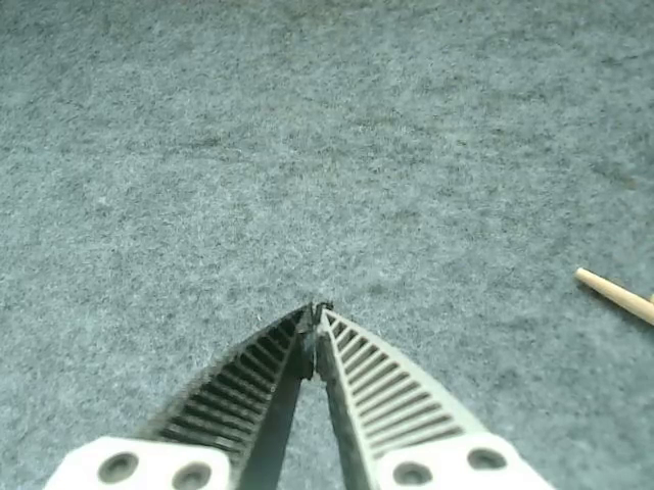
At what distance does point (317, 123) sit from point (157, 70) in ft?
0.318

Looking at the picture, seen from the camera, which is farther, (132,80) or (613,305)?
(132,80)

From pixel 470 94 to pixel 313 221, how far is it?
86 millimetres

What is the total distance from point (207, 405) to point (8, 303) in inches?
6.30

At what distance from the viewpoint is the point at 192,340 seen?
179mm

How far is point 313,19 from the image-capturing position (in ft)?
0.761

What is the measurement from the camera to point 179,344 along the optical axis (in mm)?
179

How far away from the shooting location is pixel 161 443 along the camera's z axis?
7.6 cm

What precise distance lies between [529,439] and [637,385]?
37 mm

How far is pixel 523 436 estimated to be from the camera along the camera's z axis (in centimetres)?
14.3

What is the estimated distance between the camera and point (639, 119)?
0.176 meters

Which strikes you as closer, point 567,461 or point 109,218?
point 567,461

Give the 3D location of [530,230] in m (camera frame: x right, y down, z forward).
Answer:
(0.074, -0.005, 0.168)

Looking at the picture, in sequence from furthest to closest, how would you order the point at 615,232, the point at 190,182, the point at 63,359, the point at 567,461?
the point at 190,182 > the point at 63,359 > the point at 615,232 > the point at 567,461

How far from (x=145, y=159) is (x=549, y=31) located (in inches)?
7.48

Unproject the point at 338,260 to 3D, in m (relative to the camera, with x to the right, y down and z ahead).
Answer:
(0.005, 0.007, 0.178)

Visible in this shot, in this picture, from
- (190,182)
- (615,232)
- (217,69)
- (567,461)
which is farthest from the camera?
(217,69)

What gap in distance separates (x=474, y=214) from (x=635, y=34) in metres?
0.106

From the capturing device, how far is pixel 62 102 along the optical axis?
246 mm

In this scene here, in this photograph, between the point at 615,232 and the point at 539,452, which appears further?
the point at 615,232

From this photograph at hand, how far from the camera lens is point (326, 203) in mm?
190

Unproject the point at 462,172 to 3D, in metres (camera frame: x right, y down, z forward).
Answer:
(0.053, -0.028, 0.182)

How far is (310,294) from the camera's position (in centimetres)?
17.5
